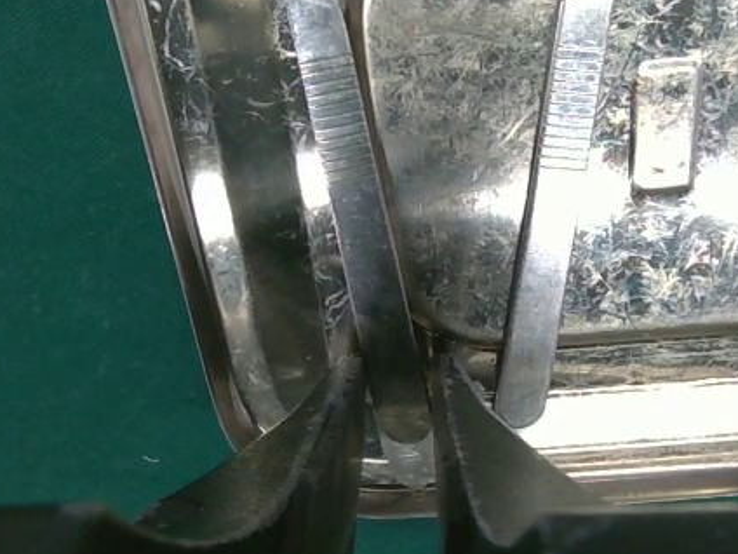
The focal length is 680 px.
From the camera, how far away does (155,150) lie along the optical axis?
0.131m

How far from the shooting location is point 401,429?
0.147 meters

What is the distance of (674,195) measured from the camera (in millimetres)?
125

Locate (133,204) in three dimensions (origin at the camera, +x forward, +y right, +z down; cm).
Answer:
(13.9, -4.6, -1.4)

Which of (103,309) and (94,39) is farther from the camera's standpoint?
(103,309)

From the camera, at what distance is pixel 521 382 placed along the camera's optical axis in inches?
5.68

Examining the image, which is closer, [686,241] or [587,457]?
[686,241]

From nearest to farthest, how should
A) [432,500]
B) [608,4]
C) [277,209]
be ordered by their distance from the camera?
1. [608,4]
2. [277,209]
3. [432,500]

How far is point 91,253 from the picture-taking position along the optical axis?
5.69 inches

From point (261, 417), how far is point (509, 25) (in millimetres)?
97

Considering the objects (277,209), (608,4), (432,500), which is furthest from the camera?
(432,500)

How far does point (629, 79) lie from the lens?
11.7cm

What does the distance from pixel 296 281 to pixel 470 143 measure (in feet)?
0.148

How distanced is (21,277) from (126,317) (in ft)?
0.074

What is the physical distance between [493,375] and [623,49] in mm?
71

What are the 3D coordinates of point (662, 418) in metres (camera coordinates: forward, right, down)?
(0.146, 0.065, 0.032)

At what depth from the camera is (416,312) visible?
5.55 inches

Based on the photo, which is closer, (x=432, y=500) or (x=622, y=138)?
(x=622, y=138)

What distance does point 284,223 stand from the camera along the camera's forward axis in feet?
0.445

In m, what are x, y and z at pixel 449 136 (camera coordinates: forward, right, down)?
(0.125, 0.015, -0.026)

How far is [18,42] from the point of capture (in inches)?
5.00

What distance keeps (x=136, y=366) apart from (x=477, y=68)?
98 millimetres

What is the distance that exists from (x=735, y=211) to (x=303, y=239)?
0.085 m
